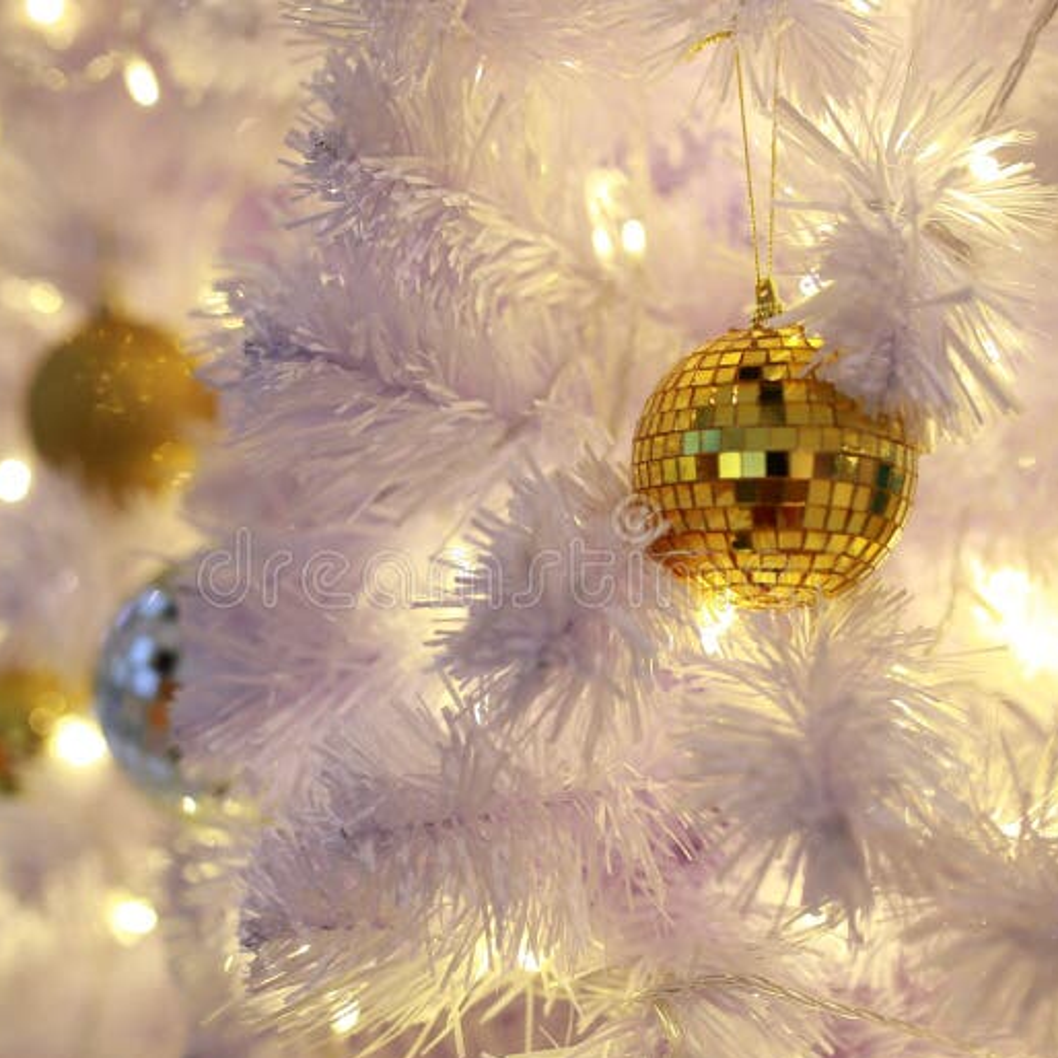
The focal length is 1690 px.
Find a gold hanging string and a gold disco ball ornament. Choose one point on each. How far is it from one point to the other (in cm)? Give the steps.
Gold hanging string: pixel (750, 192), depth ≈ 35.1 cm
Gold disco ball ornament: pixel (768, 472), depth ≈ 32.9 cm
Offset across the image ≈ 5.9 cm
Depth offset = 35.1 − 32.9 = 2.2 cm
Total distance = √(offset across the image² + depth offset²) = √(5.9² + 2.2²) = 6.3 cm
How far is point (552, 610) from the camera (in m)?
0.32
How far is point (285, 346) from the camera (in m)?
0.35
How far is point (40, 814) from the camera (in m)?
0.54
